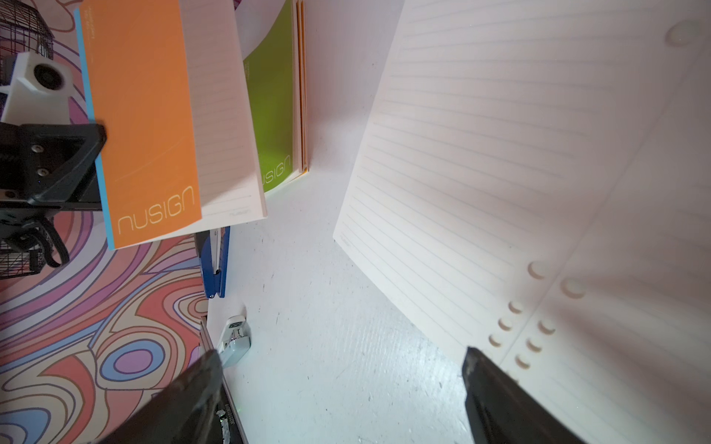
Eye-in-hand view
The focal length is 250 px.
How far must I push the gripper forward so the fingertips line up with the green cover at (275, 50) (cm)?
33.4 centimeters
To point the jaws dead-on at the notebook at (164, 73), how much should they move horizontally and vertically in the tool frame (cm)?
13.7 centimeters left / 9.8 centimeters up
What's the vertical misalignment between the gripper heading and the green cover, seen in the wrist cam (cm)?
13.2 centimeters up
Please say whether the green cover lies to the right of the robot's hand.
nope
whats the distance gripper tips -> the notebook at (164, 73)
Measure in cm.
22.5 centimeters
